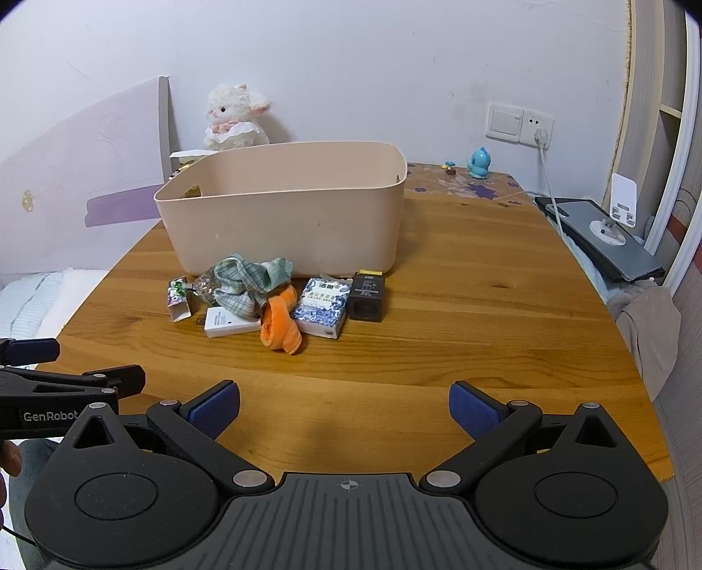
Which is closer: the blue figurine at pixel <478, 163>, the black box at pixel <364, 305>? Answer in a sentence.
The blue figurine at pixel <478, 163> and the black box at pixel <364, 305> differ in depth, and the closer of them is the black box.
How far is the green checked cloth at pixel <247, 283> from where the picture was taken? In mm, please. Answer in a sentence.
The depth of the green checked cloth at pixel <247, 283> is 294mm.
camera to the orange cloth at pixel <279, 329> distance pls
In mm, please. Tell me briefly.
The depth of the orange cloth at pixel <279, 329> is 298mm.
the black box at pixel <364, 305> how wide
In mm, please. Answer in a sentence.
The real-world width of the black box at pixel <364, 305> is close to 35mm.
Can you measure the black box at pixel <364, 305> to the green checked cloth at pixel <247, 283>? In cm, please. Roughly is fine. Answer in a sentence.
The black box at pixel <364, 305> and the green checked cloth at pixel <247, 283> sit about 12cm from each other.
